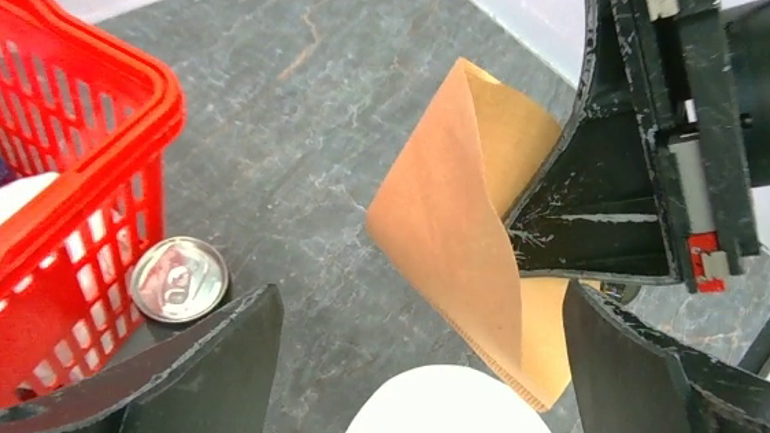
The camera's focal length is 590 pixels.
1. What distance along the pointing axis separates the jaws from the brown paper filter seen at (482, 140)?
Still 8.1 cm.
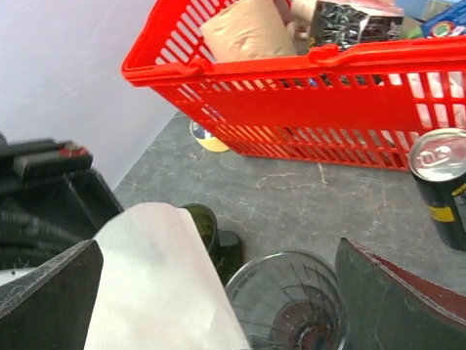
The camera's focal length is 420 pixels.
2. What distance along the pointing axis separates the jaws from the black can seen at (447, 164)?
Still 15.8 cm.
